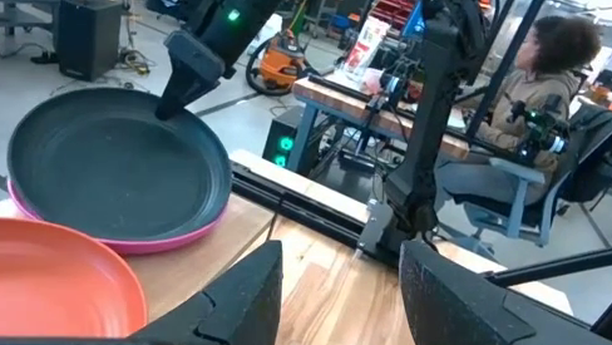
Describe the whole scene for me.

The view looks across a wooden work surface in a workshop or lab, with black gripper fingers at the bottom edge and an orange rounded object at the lower left. Another black robot arm reaches down to a round dark pan-like object with a pink underside. In the background, a person sits in a chair near another workbench, with equipment and cables around the room.

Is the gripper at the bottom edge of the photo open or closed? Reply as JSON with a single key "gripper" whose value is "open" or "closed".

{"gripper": "open"}

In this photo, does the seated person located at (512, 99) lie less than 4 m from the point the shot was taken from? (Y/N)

Y.

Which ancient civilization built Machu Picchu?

The Inca

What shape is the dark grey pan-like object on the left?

Round and shallow

